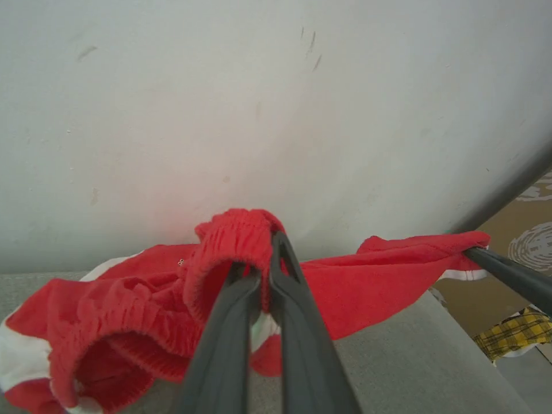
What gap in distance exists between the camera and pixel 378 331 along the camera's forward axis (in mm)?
334

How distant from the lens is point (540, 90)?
476 millimetres

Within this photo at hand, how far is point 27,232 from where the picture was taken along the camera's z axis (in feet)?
0.856

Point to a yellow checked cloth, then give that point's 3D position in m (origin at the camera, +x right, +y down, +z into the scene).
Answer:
(517, 333), at (0.954, 0.500, 1.104)

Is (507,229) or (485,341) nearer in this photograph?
(507,229)

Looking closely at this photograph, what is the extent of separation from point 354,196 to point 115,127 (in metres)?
0.360

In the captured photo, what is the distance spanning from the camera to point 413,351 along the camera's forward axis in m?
0.340

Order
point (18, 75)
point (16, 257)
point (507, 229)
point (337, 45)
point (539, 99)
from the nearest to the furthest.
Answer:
point (18, 75)
point (337, 45)
point (16, 257)
point (539, 99)
point (507, 229)

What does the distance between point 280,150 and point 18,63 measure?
0.226 m

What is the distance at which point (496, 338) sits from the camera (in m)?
1.140

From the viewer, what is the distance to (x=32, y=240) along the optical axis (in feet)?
0.885

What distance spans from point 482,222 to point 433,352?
0.722 meters

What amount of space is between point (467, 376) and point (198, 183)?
42.0 cm

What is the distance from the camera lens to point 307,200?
1.389 ft

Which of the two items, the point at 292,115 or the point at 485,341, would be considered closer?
the point at 292,115

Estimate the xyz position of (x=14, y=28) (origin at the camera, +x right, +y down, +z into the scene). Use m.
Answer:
(-0.152, -0.104, 0.153)

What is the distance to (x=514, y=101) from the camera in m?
0.461

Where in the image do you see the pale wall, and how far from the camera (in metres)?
(195, 115), 0.243 metres

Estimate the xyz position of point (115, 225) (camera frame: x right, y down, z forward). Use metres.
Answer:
(-0.172, 0.020, 0.301)
